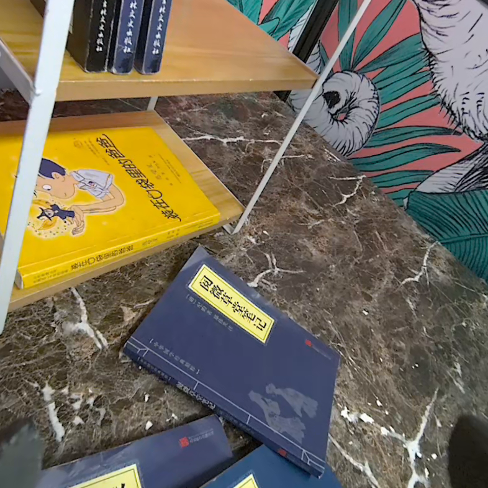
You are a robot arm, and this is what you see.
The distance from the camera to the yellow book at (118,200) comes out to 40.5 cm.
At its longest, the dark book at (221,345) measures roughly 18.5 cm.
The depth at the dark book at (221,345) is 38.6 cm.
